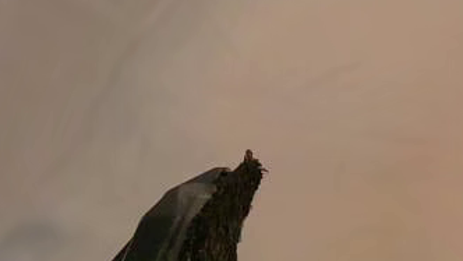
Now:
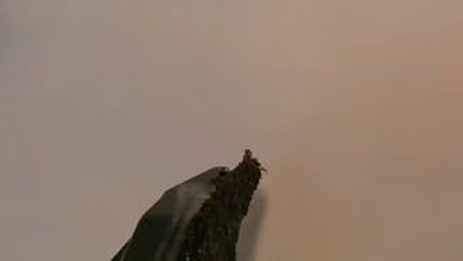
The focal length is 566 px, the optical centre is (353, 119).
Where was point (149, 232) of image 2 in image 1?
on the gripper
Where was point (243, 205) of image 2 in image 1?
on the gripper
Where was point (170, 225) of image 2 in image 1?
on the gripper
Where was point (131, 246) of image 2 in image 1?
on the gripper
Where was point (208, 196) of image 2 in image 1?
on the gripper
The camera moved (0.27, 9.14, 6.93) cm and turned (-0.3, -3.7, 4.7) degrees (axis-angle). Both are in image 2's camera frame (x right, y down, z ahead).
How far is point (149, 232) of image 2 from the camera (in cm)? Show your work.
In image 1: it moves with the camera, so can't triangulate
Estimated depth ≈ 7.9 cm
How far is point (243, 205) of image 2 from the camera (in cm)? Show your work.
In image 1: it moves with the camera, so can't triangulate
Estimated depth ≈ 10.1 cm
